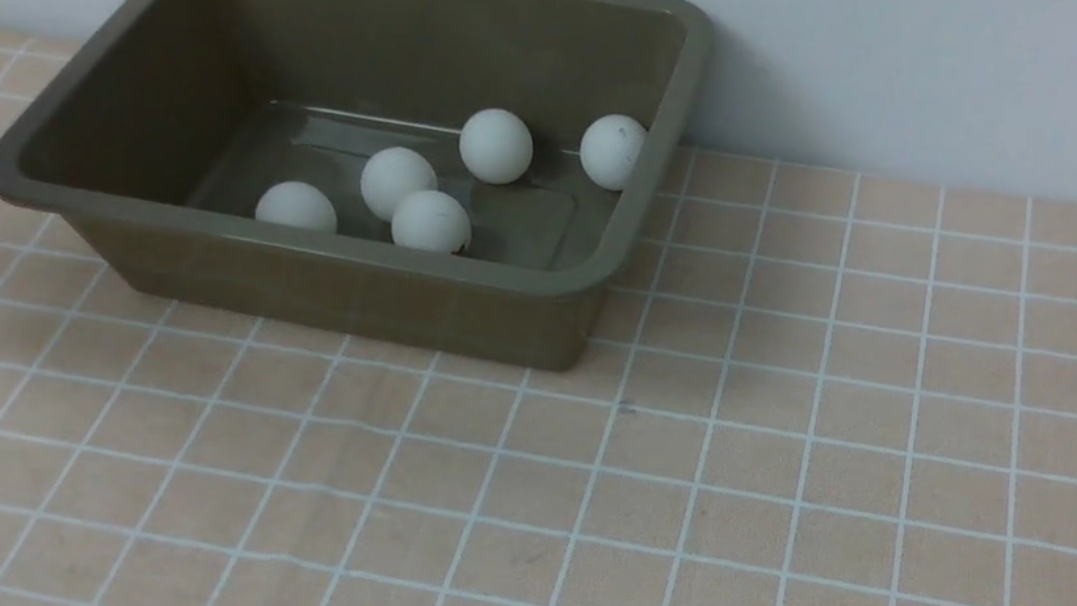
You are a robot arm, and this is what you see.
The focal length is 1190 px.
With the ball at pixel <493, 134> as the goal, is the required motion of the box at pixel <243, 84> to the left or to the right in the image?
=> Right.
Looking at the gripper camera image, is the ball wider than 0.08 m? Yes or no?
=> No.
